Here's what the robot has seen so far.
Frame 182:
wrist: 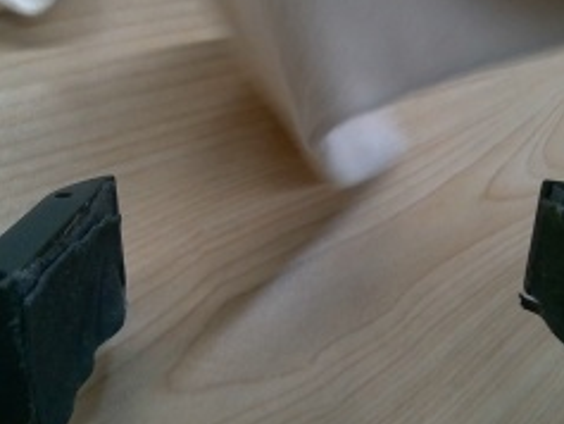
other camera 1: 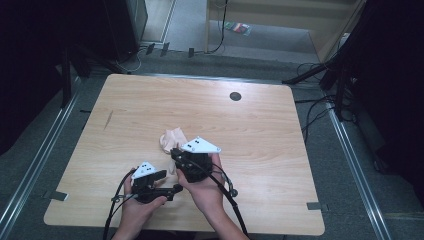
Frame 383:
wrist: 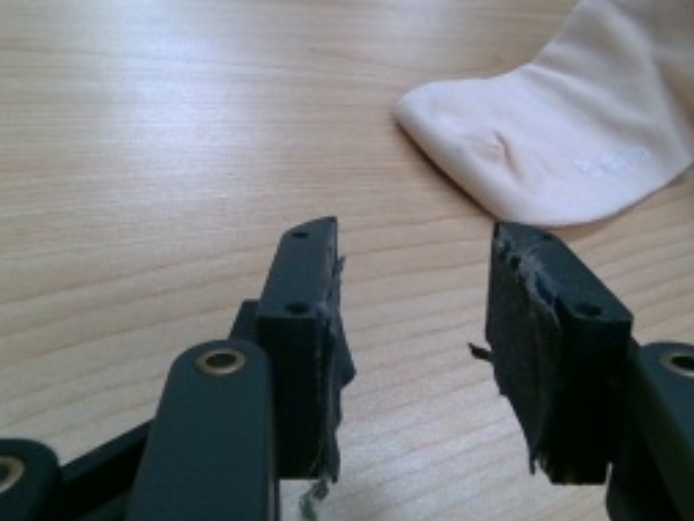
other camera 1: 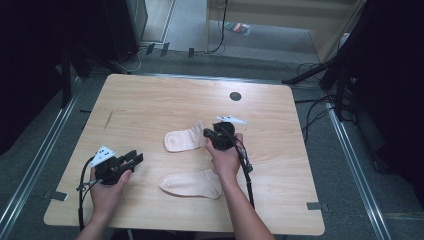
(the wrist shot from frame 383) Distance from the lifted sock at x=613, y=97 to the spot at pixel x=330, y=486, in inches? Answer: 8.3 inches
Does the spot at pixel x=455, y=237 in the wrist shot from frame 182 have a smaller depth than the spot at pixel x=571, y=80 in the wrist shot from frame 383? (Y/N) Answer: Y
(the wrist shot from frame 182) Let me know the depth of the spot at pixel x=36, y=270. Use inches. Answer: 2.7 inches
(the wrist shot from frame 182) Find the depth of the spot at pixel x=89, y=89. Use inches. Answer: 5.5 inches
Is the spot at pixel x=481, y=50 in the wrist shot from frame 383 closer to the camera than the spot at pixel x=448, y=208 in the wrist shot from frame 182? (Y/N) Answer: N
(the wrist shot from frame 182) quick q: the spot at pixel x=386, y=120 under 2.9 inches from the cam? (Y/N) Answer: N
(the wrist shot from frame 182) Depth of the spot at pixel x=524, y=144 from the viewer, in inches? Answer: 8.3 inches
